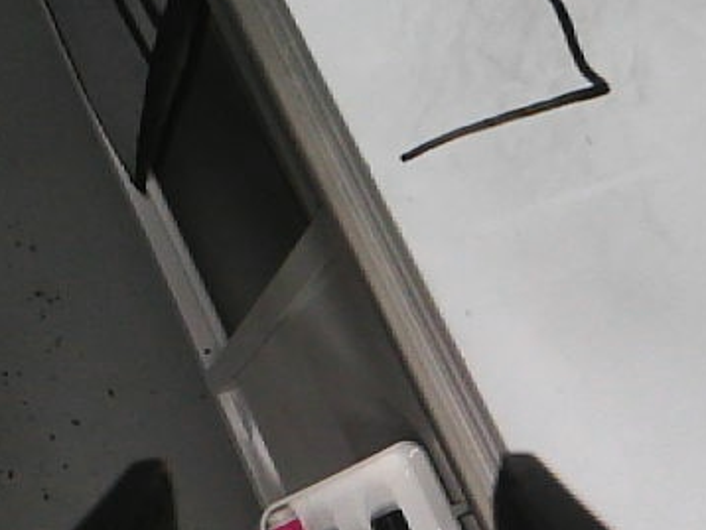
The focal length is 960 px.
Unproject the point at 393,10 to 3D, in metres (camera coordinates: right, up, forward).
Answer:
(0.013, 0.084, 0.320)

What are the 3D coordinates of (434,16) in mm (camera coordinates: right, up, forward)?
(27, 81, 313)

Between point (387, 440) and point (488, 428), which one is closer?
point (488, 428)

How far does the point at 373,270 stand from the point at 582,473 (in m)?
0.093

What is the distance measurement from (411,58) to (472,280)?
76 mm

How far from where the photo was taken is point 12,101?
3.927 feet

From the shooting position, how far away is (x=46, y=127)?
47.14 inches

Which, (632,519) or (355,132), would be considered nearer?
(632,519)

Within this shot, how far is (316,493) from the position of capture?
442mm

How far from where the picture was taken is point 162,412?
1.111 m

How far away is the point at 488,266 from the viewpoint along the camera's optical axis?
30.8 centimetres

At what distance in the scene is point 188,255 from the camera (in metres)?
0.712

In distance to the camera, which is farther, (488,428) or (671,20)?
(488,428)

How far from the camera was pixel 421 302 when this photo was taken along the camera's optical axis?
0.319 meters

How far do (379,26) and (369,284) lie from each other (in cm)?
8.7

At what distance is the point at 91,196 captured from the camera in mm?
1181

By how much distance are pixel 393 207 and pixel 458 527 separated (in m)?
0.189

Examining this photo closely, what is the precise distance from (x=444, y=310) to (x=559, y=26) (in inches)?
3.76

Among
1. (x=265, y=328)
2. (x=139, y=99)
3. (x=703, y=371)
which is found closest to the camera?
(x=703, y=371)

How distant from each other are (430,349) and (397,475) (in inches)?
6.01

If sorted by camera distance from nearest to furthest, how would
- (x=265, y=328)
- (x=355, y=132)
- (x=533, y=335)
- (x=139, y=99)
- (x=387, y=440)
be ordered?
(x=533, y=335) < (x=355, y=132) < (x=387, y=440) < (x=265, y=328) < (x=139, y=99)

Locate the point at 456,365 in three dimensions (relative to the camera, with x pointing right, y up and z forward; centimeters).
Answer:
(3.4, -3.3, 31.4)

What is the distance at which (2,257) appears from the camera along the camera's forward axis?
3.699ft
